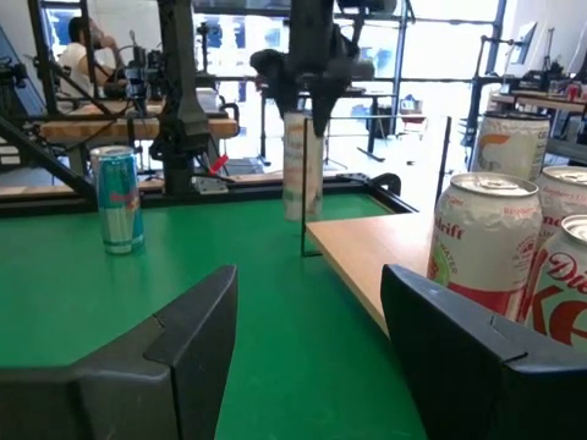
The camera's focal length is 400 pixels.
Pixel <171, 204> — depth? 71.0 centimetres.
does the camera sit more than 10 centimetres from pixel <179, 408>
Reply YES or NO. NO.
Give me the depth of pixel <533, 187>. 26.7 centimetres.
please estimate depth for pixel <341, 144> 353.3 centimetres.
